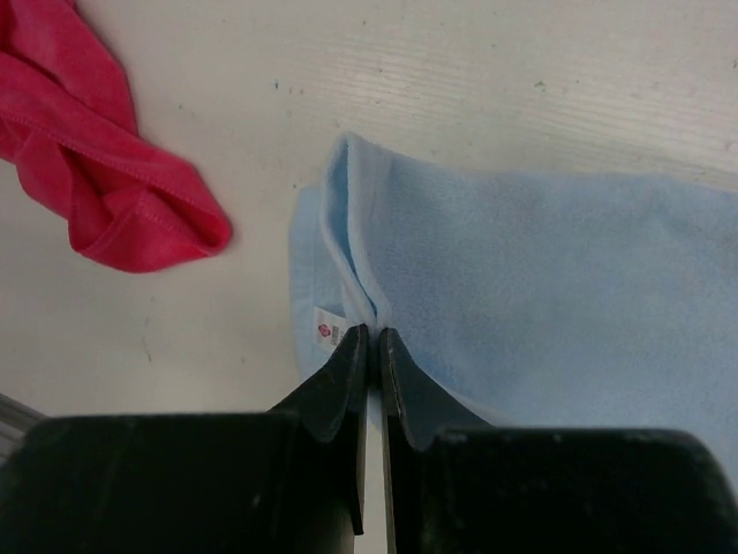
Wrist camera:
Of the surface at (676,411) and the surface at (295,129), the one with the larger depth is the surface at (295,129).
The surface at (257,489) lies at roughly 0.031 m from the camera.
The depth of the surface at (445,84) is 0.255 m.
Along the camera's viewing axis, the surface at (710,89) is 0.217 m out.
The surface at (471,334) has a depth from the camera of 0.275 m.
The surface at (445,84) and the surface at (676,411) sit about 0.224 m from each other.
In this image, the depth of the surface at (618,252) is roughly 0.244 m.
